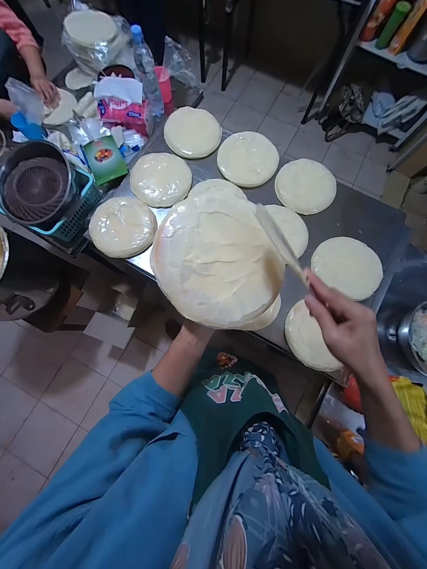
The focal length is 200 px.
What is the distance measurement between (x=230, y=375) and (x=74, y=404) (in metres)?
1.34

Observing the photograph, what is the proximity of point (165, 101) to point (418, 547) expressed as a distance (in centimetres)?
126.2

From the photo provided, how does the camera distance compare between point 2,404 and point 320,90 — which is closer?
point 2,404

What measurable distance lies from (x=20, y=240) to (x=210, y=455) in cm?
89.6

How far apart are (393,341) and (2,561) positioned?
899 mm

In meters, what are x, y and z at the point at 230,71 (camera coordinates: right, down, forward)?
(0.151, -1.938, 1.825)

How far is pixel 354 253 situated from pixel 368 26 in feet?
5.46

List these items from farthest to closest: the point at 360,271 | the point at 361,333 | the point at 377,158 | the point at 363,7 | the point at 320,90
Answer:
the point at 377,158 → the point at 320,90 → the point at 363,7 → the point at 360,271 → the point at 361,333

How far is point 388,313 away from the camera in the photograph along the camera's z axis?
2.302 feet

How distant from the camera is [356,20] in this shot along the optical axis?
46.24 inches

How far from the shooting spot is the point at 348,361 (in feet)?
0.82

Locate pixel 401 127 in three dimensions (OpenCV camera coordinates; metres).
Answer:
(1.453, -1.213, 1.545)

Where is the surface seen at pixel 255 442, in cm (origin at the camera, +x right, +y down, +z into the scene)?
(4.7, 17.7, 22.4)

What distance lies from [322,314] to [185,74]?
1046 mm

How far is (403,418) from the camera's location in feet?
0.81

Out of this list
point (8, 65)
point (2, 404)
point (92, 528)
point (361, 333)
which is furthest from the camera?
point (2, 404)

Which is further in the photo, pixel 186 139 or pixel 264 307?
pixel 186 139

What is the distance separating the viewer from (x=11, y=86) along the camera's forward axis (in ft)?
2.04

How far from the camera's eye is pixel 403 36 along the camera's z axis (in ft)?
3.87

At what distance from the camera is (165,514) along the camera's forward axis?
0.524 feet

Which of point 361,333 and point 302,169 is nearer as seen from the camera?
point 361,333

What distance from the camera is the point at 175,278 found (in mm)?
269

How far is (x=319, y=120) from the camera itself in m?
1.66
